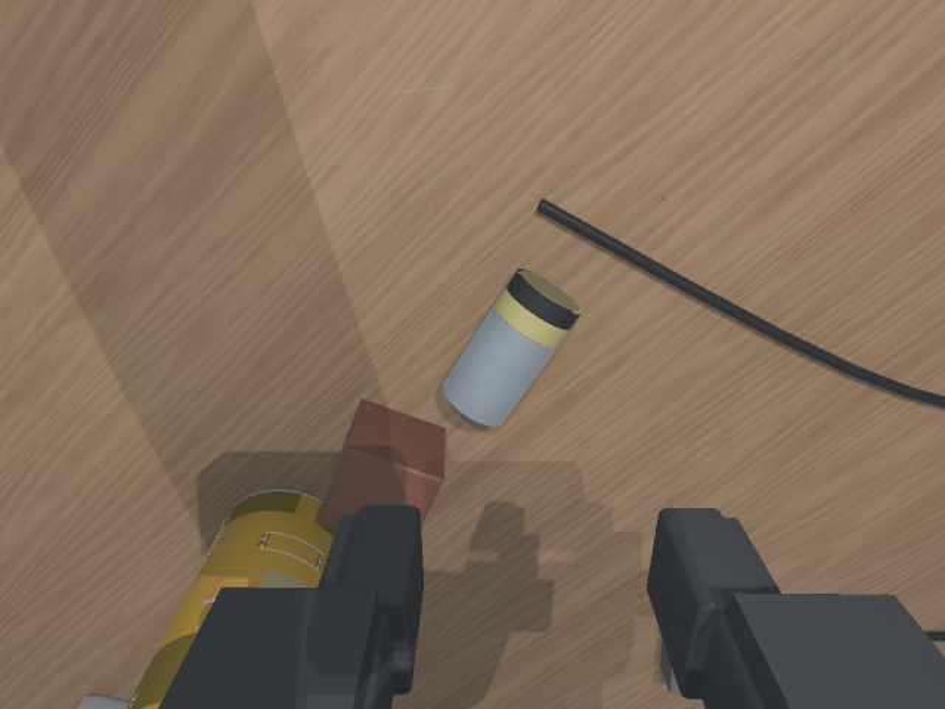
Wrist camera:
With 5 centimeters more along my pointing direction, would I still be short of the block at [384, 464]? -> yes
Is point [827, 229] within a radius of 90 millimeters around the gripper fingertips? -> no
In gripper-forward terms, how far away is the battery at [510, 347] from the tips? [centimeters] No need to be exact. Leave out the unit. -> 9
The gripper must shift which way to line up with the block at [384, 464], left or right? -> left
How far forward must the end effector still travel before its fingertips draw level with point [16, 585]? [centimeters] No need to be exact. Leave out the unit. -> 11
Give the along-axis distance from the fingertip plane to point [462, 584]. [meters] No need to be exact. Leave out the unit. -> 0.12
